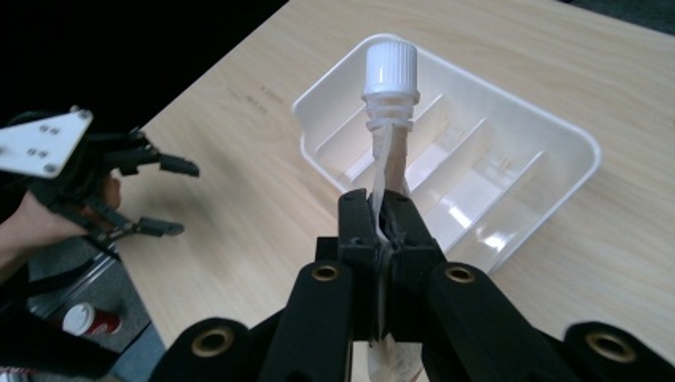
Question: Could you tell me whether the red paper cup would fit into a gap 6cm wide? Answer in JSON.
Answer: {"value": false}

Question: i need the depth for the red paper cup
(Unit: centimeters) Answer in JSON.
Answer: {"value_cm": 101.1}

